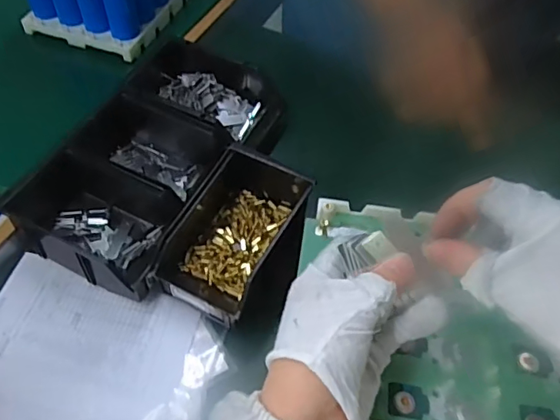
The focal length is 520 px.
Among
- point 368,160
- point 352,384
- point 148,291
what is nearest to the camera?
point 352,384

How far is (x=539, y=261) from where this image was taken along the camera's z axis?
0.285m

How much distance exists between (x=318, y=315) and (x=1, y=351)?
351 millimetres

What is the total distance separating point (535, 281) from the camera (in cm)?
28.8

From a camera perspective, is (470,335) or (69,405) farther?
(69,405)

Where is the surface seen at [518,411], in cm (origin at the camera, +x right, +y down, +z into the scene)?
(15.6, 13.2, 34.9)

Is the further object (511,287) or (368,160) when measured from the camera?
(368,160)

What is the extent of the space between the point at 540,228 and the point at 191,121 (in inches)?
16.20

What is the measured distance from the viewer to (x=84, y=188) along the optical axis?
603mm

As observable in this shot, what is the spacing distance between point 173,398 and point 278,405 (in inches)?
9.36

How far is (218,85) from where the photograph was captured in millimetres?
686

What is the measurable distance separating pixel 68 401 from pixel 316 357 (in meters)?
0.299

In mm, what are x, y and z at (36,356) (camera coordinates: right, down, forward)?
(-236, 142, 498)

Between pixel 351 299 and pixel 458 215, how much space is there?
84mm

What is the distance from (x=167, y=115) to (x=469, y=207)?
40.0 cm

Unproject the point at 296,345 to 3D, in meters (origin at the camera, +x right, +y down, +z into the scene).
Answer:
(0.009, 0.078, 0.300)

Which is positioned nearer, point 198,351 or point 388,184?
point 198,351

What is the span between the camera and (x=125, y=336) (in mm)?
519

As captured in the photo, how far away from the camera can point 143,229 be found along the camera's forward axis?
58.7 centimetres

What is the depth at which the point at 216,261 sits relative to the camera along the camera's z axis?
1.835 feet

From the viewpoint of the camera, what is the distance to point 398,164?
0.759 metres

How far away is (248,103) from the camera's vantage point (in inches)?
27.12

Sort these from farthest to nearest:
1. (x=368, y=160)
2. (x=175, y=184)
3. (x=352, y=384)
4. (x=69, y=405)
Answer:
(x=368, y=160)
(x=175, y=184)
(x=69, y=405)
(x=352, y=384)
